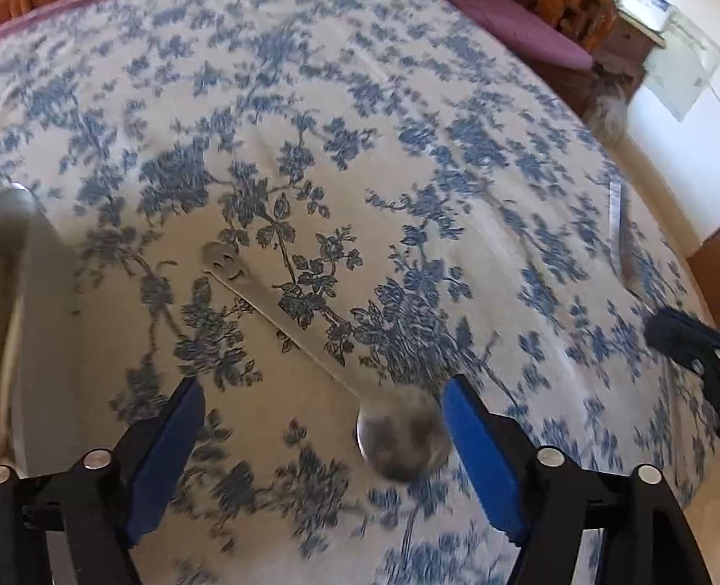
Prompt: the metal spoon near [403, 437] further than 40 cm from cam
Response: No.

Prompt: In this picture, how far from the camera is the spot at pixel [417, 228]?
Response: 22.8 cm.

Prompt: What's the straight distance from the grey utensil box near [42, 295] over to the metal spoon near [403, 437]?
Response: 17.8 cm.

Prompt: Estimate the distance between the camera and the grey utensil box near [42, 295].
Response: 12.3 cm.

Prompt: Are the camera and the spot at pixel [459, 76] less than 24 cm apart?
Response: No.

